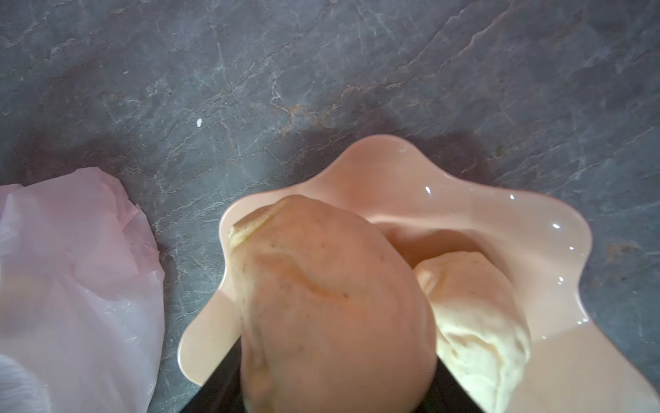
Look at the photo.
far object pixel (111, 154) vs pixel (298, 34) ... pixel (111, 154)
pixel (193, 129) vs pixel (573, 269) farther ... pixel (193, 129)
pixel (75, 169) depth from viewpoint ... 0.25 metres
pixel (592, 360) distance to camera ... 0.12 metres
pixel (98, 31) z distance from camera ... 0.24 metres
